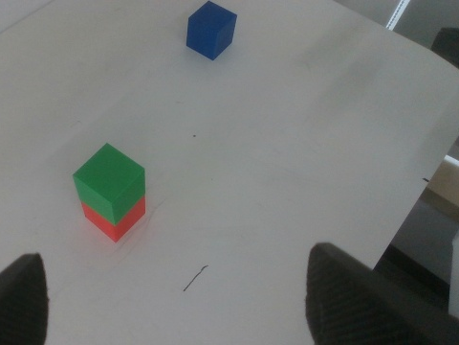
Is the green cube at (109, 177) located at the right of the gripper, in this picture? no
